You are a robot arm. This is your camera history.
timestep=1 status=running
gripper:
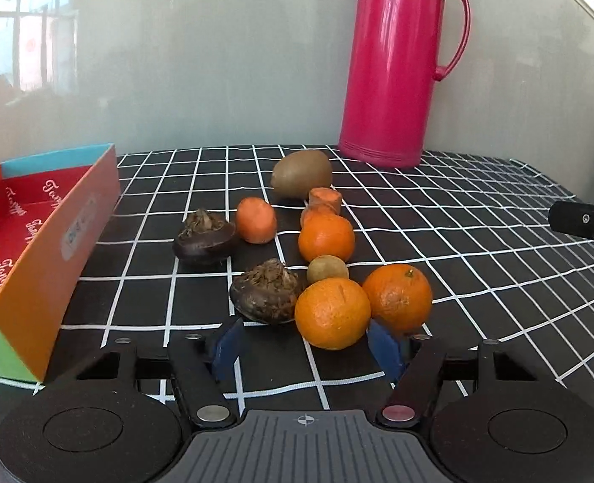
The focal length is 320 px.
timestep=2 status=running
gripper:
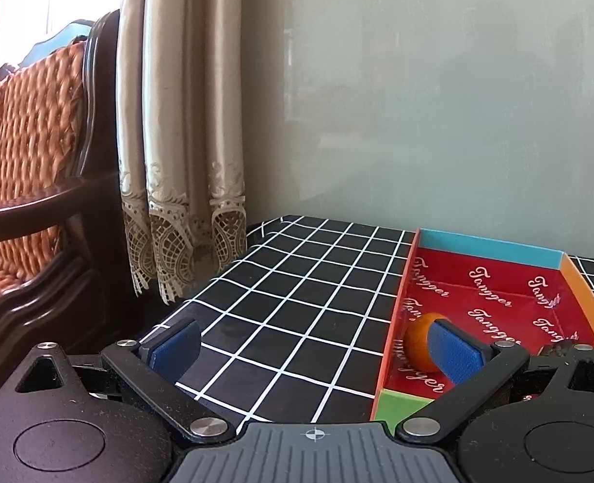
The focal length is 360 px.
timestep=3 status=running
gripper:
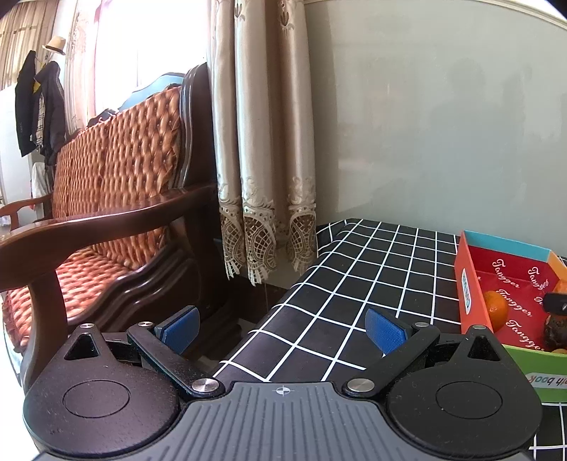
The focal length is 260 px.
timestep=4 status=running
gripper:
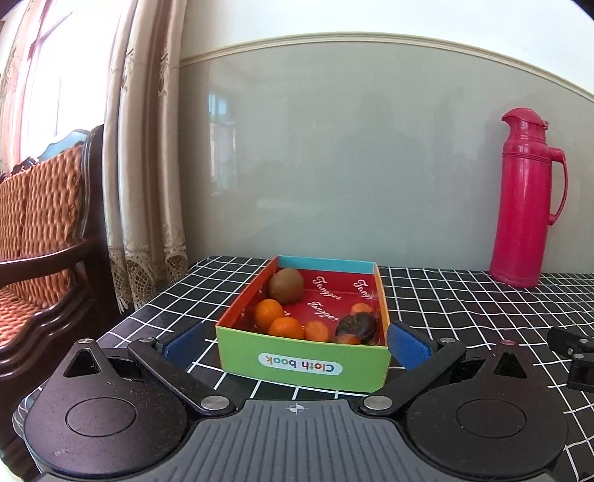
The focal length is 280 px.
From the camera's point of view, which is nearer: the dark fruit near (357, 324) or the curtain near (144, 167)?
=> The dark fruit.
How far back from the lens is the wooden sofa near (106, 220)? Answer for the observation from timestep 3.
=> Around 14.7 inches.
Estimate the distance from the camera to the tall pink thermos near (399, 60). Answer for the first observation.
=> Its depth is about 14.2 inches.
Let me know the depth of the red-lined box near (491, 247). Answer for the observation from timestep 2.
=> Depth: 13.3 inches.
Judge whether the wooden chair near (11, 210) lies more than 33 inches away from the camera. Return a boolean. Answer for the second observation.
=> false
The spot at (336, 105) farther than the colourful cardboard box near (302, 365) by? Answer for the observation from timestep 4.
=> Approximately 12.5 inches.
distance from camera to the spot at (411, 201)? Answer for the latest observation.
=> About 22.8 inches.
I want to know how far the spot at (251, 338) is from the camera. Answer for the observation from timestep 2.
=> The spot at (251, 338) sits about 11.3 inches away.
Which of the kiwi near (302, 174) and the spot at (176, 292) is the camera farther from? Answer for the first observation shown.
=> Probably the kiwi near (302, 174).
